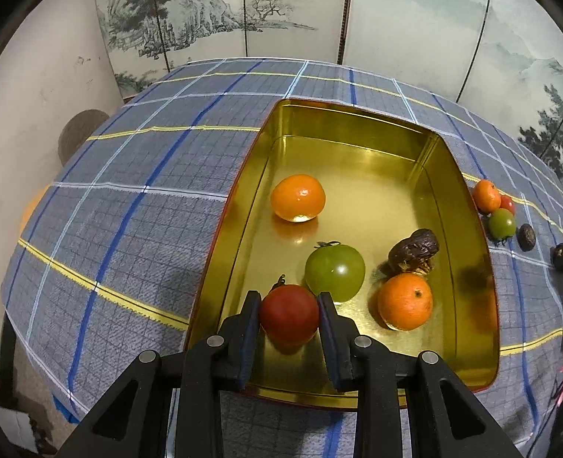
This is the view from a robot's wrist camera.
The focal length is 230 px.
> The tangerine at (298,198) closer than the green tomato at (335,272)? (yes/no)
No.
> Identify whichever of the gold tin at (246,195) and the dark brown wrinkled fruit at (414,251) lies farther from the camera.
The gold tin is further away.
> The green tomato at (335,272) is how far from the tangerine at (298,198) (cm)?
I'd say 5.8 cm.
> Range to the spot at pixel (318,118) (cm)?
Its depth is about 21.0 cm.
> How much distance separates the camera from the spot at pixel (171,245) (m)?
It's 0.168 m away.
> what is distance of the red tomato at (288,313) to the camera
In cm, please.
Looks like 10.0 cm.
